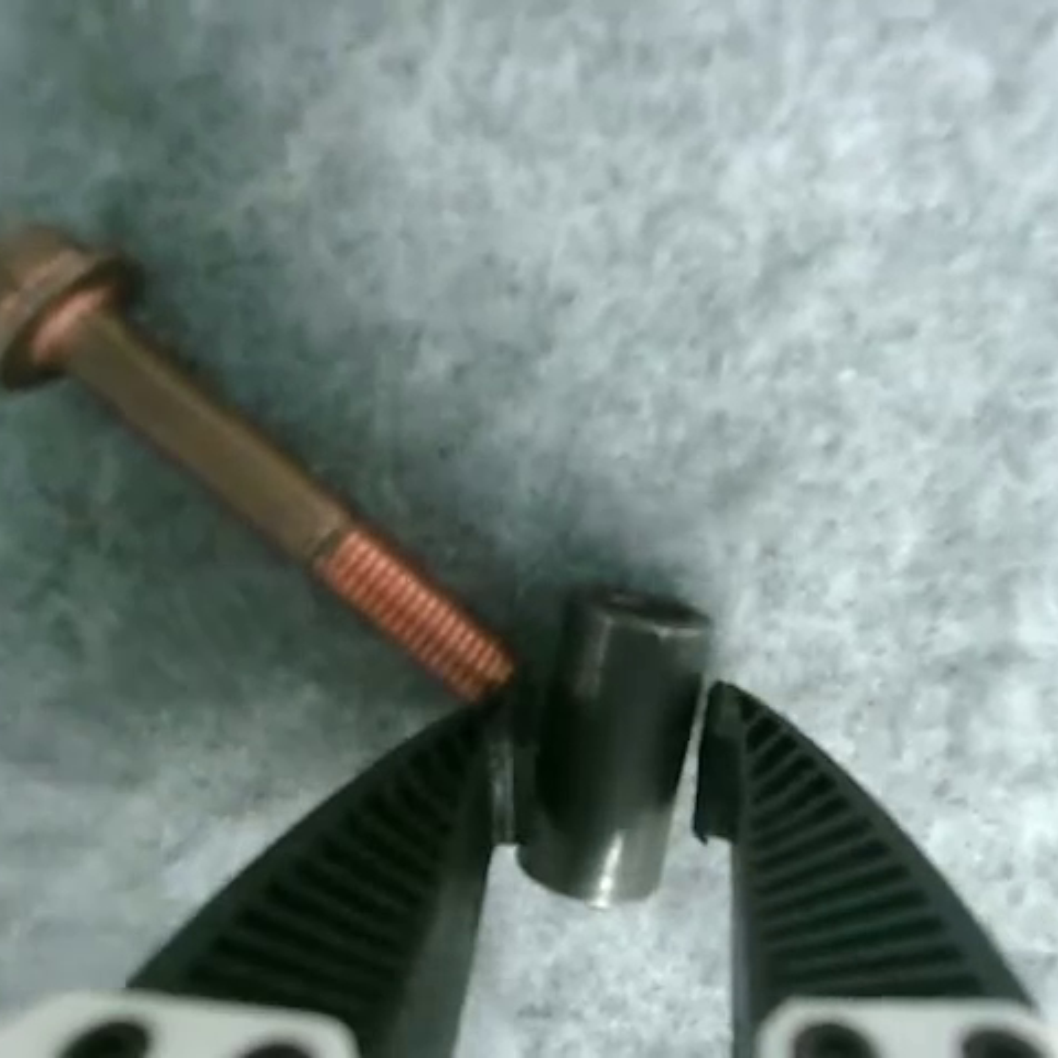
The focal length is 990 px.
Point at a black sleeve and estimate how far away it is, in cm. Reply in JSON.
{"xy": [611, 827], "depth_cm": 10.6}
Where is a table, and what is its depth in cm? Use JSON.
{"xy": [981, 331], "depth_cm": 11.6}
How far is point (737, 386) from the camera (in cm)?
11.7
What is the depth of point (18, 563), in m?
0.119
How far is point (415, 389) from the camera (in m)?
0.117
